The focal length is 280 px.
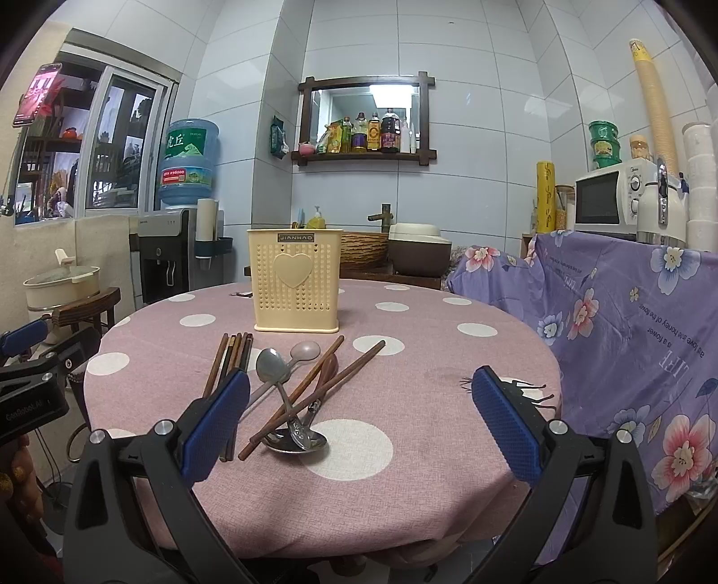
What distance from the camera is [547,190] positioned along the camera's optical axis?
3.298 feet

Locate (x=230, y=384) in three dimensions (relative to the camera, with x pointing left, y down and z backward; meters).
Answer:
(0.047, 0.034, -0.089)

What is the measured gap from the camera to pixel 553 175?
985 millimetres

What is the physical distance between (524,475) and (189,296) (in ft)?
2.29

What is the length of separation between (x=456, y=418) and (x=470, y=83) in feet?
5.46

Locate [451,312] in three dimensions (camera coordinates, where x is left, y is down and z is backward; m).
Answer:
(-0.185, 0.046, -0.537)

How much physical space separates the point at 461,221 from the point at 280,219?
3.088ft

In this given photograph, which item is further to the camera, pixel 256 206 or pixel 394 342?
pixel 256 206

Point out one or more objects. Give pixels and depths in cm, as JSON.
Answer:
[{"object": "table", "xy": [448, 404], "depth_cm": 23.8}, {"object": "chopsticks", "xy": [236, 359], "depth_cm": 30.1}]

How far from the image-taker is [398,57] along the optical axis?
3.857ft

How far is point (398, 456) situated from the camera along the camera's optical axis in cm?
17.3

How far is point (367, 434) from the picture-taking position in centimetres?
19.8

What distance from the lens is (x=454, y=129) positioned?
1.23 metres

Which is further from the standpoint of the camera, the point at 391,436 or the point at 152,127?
the point at 152,127

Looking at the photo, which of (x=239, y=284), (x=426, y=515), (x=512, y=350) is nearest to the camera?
(x=426, y=515)

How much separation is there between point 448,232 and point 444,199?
0.572 ft

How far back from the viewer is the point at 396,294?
68.6 centimetres

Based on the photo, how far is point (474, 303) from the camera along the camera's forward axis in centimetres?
61.1
